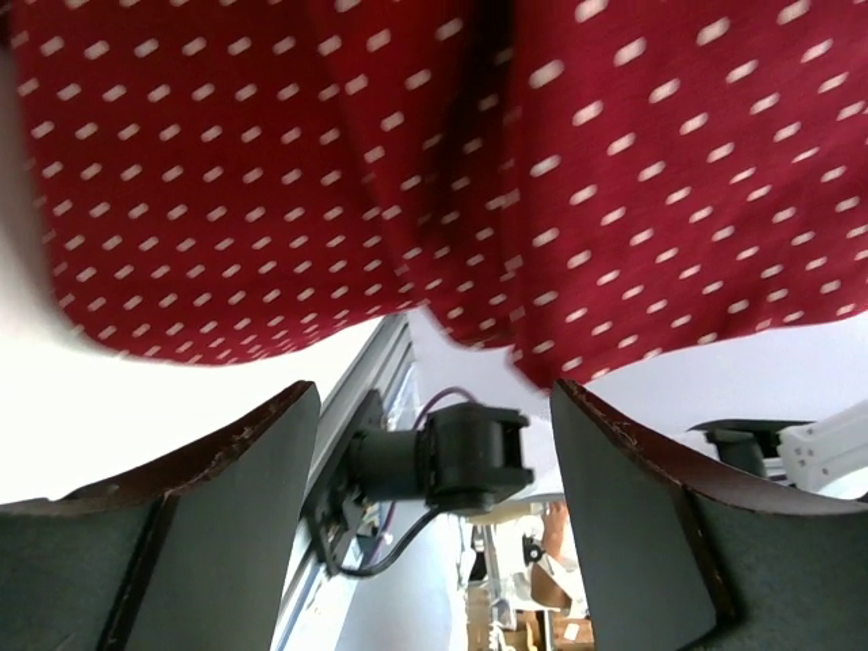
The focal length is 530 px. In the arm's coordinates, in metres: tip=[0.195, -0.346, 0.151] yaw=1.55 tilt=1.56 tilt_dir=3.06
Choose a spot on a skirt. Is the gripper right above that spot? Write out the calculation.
Skirt: pixel (273, 163)
Spot straight below the gripper: (7, 438)
Error right in the picture ≈ -0.041 m (measured in the arm's xy plane; from this camera angle, the point appears right of the landing spot)
Error up in the picture ≈ 0.062 m
Picture right, in the arm's axes = (cos(yaw), sin(yaw)) = (cos(1.55), sin(1.55)) = (0.021, 1.000)
Picture up, in the arm's axes = (-sin(yaw), cos(yaw)) = (-1.000, 0.021)
Move = error right × picture right + error up × picture up = -0.041 × (0.021, 1.000) + 0.062 × (-1.000, 0.021) = (-0.063, -0.040) m
Target = tip + move = (0.195, -0.346) + (-0.063, -0.040) = (0.132, -0.386) m
Length of the move = √((-0.063)² + (-0.040)²) = 0.075 m
Lined up (within 0.02 m)? 0.075 ≥ 0.02, so no
